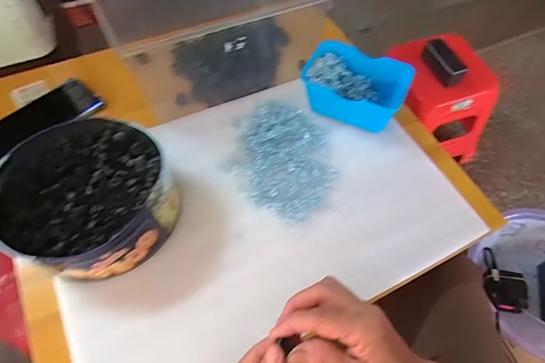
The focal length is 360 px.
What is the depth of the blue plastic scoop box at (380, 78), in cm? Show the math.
Edge pixels: (302, 67), (404, 102)
Actual size ≈ 16.4 cm
Size in the image = sqrt((404 - 302)^2 + (102 - 67)^2) = 108 px
Depth = focal length * actual size / size in the image = 360 * 16.4 / 108 = 54.7 cm
